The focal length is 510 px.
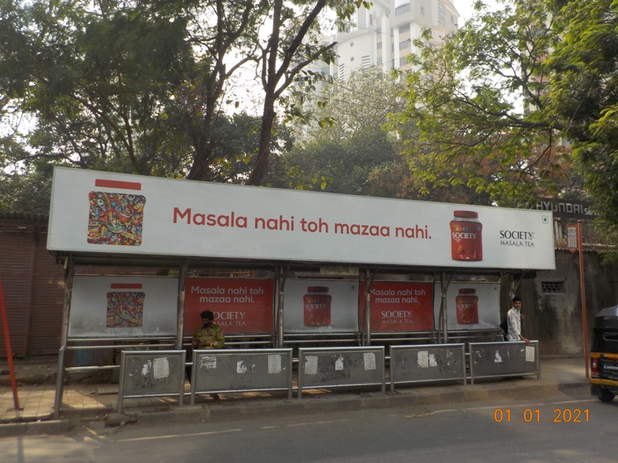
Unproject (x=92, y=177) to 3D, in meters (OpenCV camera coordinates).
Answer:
(-3.03, -0.75, 7.15)

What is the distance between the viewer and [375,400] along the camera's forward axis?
335 inches

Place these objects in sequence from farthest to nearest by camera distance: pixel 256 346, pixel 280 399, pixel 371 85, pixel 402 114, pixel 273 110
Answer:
1. pixel 371 85
2. pixel 402 114
3. pixel 273 110
4. pixel 256 346
5. pixel 280 399

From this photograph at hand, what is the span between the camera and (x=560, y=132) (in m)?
12.3

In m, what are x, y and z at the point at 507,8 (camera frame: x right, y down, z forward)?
(5.79, -6.53, 14.97)

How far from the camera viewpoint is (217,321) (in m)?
9.23

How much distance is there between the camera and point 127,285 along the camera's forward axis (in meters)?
8.34

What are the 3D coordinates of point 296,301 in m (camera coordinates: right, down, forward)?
(-0.24, 1.32, 9.70)

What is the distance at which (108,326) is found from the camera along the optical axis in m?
8.12

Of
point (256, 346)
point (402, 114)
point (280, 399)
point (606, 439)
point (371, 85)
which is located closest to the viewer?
point (606, 439)

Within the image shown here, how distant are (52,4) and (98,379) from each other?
852 cm

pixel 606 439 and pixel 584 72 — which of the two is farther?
pixel 584 72

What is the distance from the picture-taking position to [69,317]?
7.82m

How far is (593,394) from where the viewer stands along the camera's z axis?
8984 mm

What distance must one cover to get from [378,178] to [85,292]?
64.5 feet

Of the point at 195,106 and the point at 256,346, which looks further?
the point at 195,106

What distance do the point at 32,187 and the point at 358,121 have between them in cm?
2207

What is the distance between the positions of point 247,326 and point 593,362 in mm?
6039

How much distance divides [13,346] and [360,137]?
76.3ft

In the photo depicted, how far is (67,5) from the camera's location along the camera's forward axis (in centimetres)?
1167

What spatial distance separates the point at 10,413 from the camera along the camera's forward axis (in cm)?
718

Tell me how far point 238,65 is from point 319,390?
888cm
